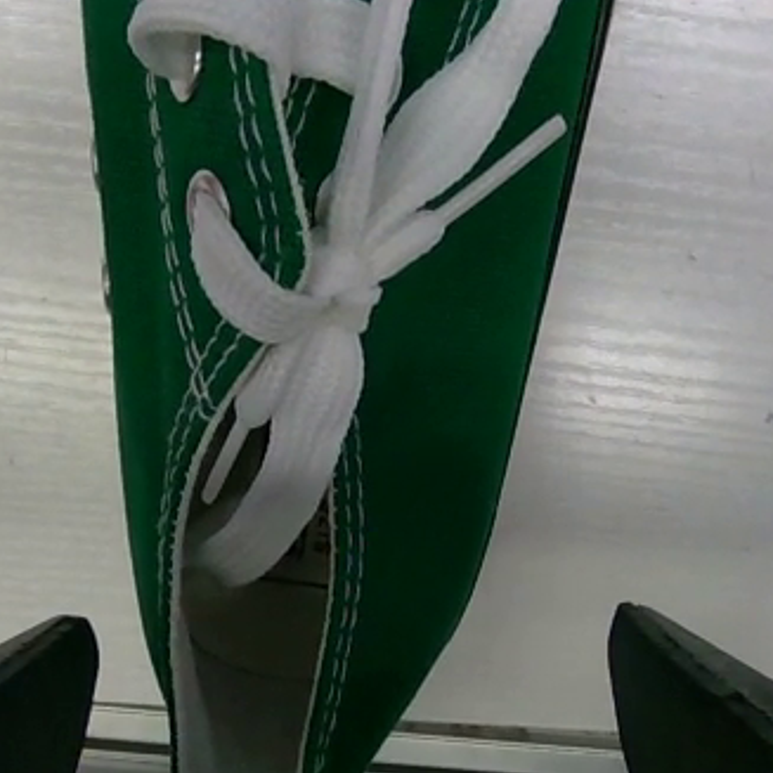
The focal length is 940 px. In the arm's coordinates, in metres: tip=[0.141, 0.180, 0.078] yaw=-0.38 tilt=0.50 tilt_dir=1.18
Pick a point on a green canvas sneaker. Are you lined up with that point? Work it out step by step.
Green canvas sneaker: at (339, 124)
Spot straight below the gripper: (350, 634)
Gap right in the image ≈ 0.002 m
Gap up in the image ≈ 0.074 m
Image right, in the arm's axes = (cos(yaw), sin(yaw)) = (cos(-0.38), sin(-0.38)) = (0.929, -0.371)
Image up, in the arm's axes = (-sin(yaw), cos(yaw)) = (0.371, 0.929)
Move = gap right × image right + gap up × image up = 0.002 × (0.929, -0.371) + 0.074 × (0.371, 0.929) = (0.029, 0.068) m
New position = tip + move = (0.141, 0.180) + (0.029, 0.068) = (0.170, 0.248) m
Distance to move = √(0.029² + 0.068²) = 0.074 m
Lined up (within 0.02 m)? 0.074 ≥ 0.02, so no
